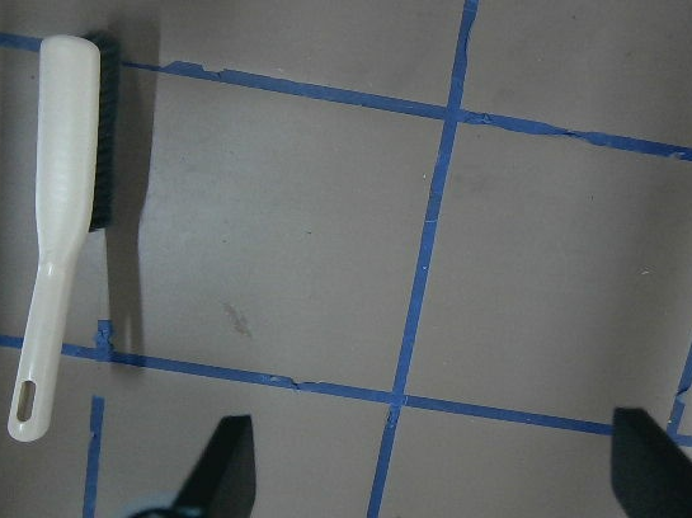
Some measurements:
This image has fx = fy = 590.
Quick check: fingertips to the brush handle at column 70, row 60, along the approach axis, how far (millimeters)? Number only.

248

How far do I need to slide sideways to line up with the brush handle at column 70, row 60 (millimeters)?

222 left

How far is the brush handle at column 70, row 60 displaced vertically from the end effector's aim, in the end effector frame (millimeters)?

133 up

